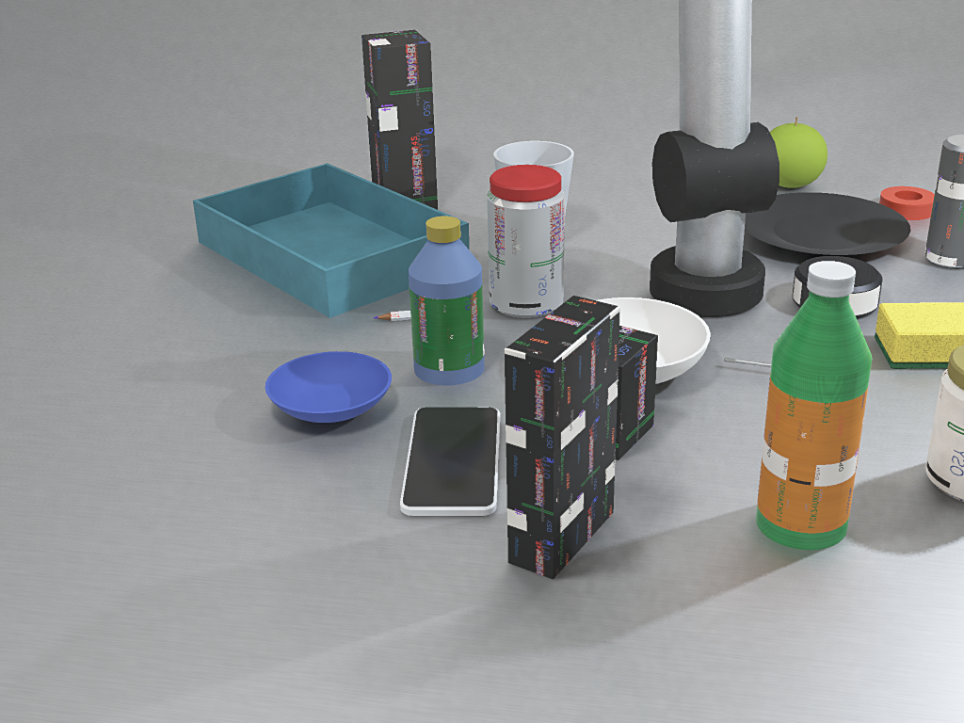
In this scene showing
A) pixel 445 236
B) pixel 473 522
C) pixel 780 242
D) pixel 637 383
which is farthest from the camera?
pixel 780 242

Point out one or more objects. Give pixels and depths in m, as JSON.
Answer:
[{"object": "phone", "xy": [452, 462], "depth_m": 0.972}, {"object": "bottle", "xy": [446, 307], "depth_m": 1.063}]

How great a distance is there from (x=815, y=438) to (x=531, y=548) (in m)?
0.210

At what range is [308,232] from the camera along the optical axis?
1.422 metres

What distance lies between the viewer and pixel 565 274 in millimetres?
1308

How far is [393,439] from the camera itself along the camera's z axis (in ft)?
3.351

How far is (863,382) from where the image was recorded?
0.821m

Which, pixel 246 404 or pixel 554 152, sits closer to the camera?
pixel 246 404

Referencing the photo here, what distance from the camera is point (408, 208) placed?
4.526ft

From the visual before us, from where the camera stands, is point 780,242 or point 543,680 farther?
point 780,242

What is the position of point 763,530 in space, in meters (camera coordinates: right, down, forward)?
(0.207, 0.124, 0.893)

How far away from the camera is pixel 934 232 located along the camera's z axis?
1291mm

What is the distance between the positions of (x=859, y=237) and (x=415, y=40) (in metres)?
0.552

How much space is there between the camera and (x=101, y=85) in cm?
202.7

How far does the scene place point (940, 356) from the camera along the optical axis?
3.602 ft

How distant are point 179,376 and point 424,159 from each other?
45.4 cm

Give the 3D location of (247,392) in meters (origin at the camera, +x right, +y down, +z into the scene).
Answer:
(-0.213, 0.028, 1.098)

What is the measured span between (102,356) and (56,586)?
355 millimetres
